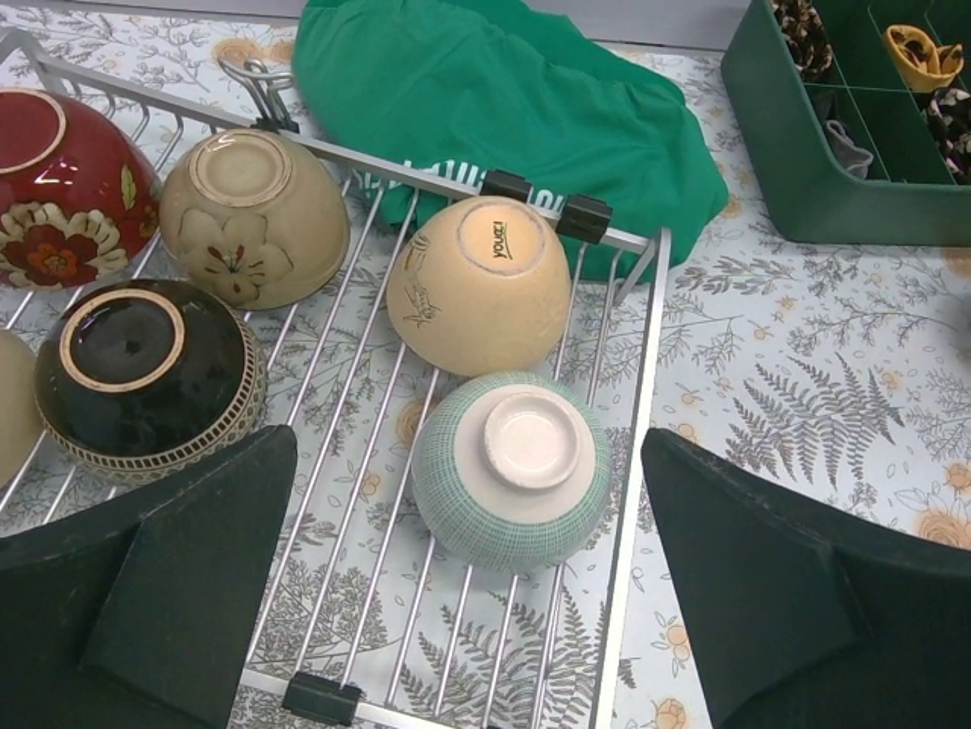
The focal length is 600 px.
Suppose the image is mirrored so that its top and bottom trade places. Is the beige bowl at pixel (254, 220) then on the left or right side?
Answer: left
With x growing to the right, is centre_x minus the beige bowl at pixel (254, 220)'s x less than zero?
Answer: no
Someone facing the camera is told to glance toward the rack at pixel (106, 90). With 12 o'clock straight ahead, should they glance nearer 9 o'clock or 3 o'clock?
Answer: 3 o'clock
